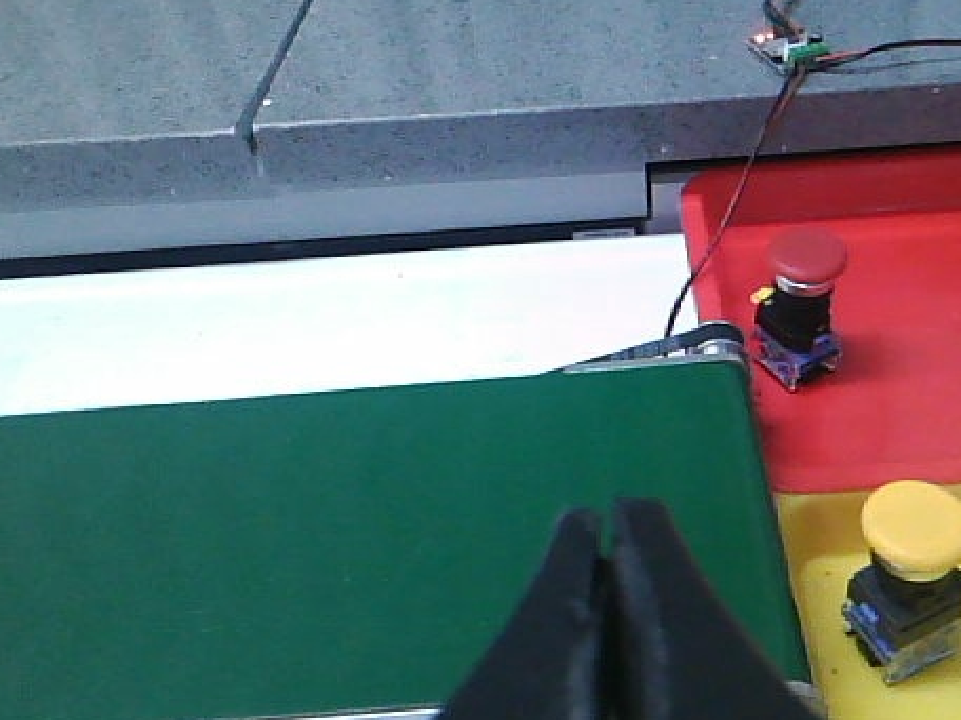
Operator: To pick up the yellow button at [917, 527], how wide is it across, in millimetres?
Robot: 36 millimetres
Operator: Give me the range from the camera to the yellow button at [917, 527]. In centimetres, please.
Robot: 35.8 centimetres
